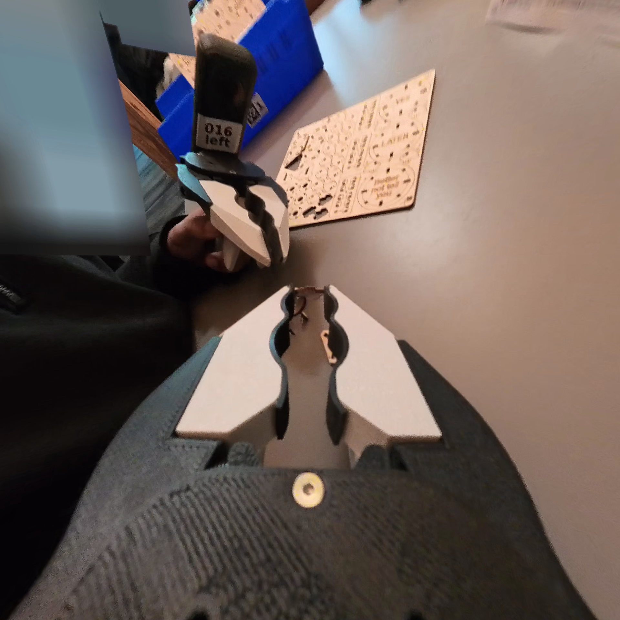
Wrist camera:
**Question:** Which has the larger distance to the camera, the spot at pixel (x=511, y=390) or the plywood sheet at (x=369, y=151)?
**Answer:** The plywood sheet at (x=369, y=151).

**Question:** Which has the larger distance to the camera, the spot at pixel (x=101, y=442) or the spot at pixel (x=225, y=318)?
**Answer:** The spot at pixel (x=225, y=318).

**Question:** Which has the larger distance to the camera, the spot at pixel (x=204, y=96) or the spot at pixel (x=588, y=213)?
**Answer:** The spot at pixel (x=204, y=96).

**Question:** What distance separates the spot at pixel (x=85, y=339) from the camera? In metres, please.
**Answer:** 0.221 meters.

